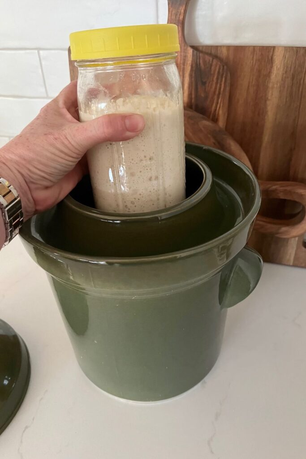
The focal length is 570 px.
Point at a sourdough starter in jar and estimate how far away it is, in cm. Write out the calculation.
Pixel: (140, 158)
Edge pixels: (121, 212), (161, 97)
Apparent size = sqrt((161 - 121)^2 + (212 - 97)^2) = 122 px
Actual size: about 11.2 cm
Depth = focal length * actual size / apparent size = 570 * 11.2 / 122 = 52.3 cm
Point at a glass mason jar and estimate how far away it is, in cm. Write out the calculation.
Pixel: (144, 93)
Edge pixels: (123, 27), (146, 211)
Apparent size = sqrt((146 - 123)^2 + (211 - 27)^2) = 185 px
Actual size: about 16.5 cm
Depth = focal length * actual size / apparent size = 570 * 16.5 / 185 = 50.8 cm
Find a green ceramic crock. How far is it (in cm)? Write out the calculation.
Pixel: (155, 300)
Edge pixels: (78, 362), (258, 208)
Apparent size = sqrt((258 - 78)^2 + (362 - 208)^2) = 237 px
Actual size: about 21.8 cm
Depth = focal length * actual size / apparent size = 570 * 21.8 / 237 = 52.4 cm
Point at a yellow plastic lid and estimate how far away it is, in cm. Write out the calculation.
Pixel: (124, 41)
Edge pixels: (70, 46), (177, 36)
Apparent size = sqrt((177 - 70)^2 + (46 - 36)^2) = 107 px
Actual size: about 8.8 cm
Depth = focal length * actual size / apparent size = 570 * 8.8 / 107 = 46.9 cm
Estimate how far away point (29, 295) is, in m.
0.735
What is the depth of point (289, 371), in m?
0.609
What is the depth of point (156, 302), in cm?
49.2
